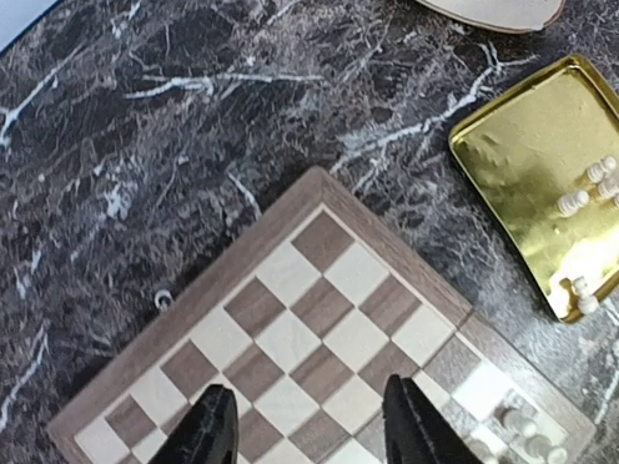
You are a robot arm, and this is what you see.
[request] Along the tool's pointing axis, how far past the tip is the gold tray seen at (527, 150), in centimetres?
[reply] About 22.5 cm
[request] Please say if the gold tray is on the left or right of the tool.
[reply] Right
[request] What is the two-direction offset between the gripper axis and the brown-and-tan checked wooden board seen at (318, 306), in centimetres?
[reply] Right 0.8 cm, down 9.5 cm
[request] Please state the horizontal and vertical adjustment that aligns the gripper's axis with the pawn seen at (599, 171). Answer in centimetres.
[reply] Right 23.4 cm, down 2.7 cm
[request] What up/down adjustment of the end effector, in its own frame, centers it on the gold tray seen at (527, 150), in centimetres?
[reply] Down 2.0 cm
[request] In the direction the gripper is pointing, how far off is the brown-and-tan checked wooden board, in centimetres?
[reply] About 14.2 cm
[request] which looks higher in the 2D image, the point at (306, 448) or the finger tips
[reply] The finger tips
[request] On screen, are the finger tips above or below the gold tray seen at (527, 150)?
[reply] Below
